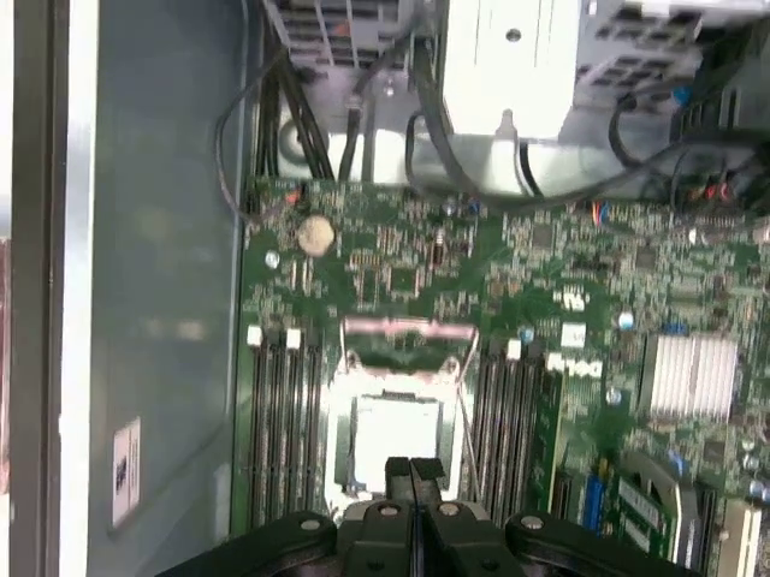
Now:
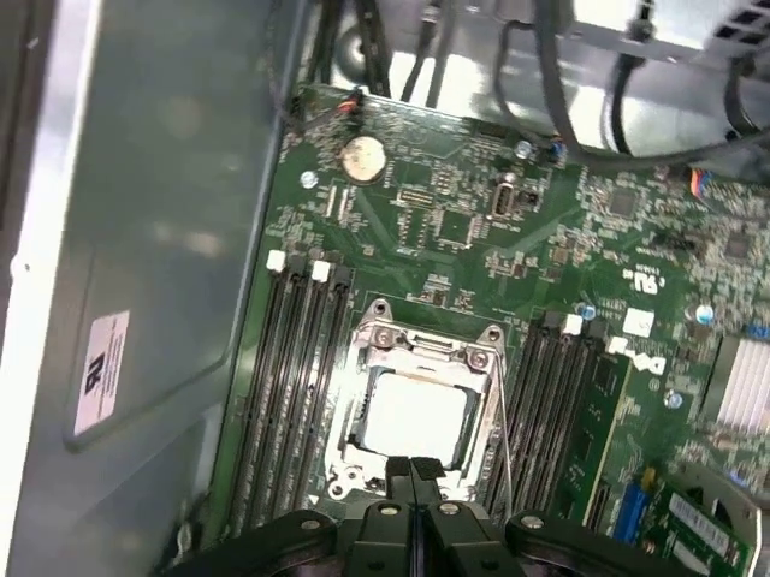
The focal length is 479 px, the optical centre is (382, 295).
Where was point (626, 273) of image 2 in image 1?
[555, 295]
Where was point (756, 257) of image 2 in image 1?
[663, 265]
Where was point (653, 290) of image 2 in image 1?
[581, 307]
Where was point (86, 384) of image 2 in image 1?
[116, 485]
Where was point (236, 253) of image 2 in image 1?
[219, 335]
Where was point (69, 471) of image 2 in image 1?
[113, 553]
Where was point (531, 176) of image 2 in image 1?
[461, 226]
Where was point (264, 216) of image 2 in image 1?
[238, 298]
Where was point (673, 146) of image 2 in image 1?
[578, 179]
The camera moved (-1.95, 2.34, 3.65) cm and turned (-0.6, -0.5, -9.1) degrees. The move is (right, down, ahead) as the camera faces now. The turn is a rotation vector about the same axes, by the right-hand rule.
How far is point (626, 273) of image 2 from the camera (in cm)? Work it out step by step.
Same point in image 1: (555, 295)
Lens distortion: small
Without the rotation = (555, 295) rotated by (0.6, 0.5, 9.1) degrees = (558, 318)
Shift in x = 558 - 626 = -68 px
Pixels from centre = 558 - 382 = 176 px
Depth = (focal length · move right - pixels from centre · move ahead) / shift = (479 · (-1.95) - 176 · 3.65) / (-68) = (-934.05 - 642.4) / (-68) = -1576.45 / (-68) = 23.2 cm
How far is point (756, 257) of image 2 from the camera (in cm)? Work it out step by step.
Same point in image 1: (663, 265)
Lens distortion: small
Without the rotation = (663, 265) rotated by (0.6, 0.5, 9.1) degrees = (670, 305)
Shift in x = 670 - 756 = -86 px
Pixels from centre = 670 - 382 = 288 px
Depth = (focal length · move right - pixels from centre · move ahead) / shift = (479 · (-1.95) - 288 · 3.65) / (-86) = (-934.05 - 1051.2) / (-86) = -1985.25 / (-86) = 23.1 cm
